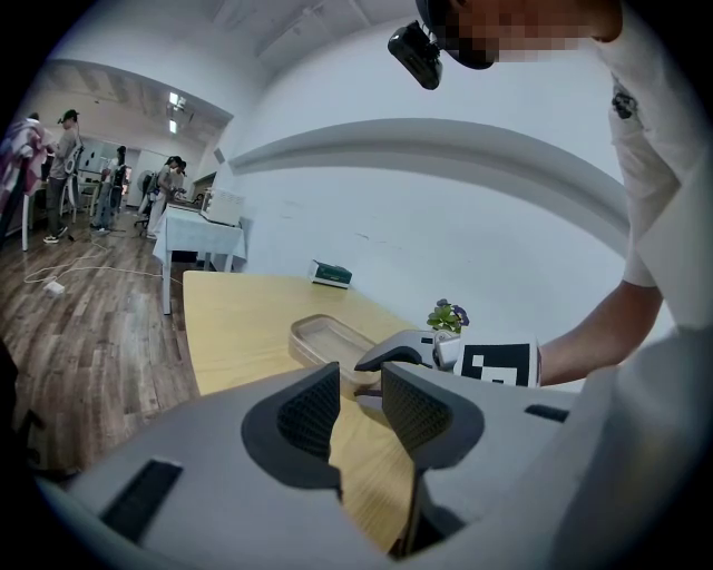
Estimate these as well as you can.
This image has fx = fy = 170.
### The spot at pixel <437, 282> vs the tray: is the first one nearer the camera? Return a boolean.
false

### Could you estimate how far the spot at pixel <289, 197> is from the camera? [cm]
103.6 cm

